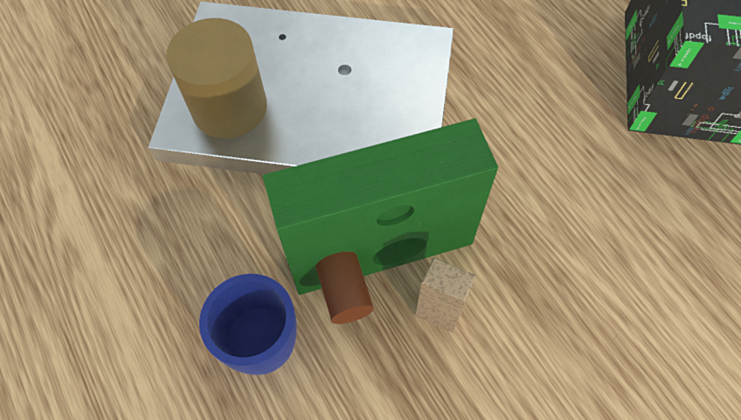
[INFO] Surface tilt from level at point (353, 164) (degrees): 0
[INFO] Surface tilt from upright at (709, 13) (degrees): 90
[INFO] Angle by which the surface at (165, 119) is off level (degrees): 0
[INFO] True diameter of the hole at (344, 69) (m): 0.01
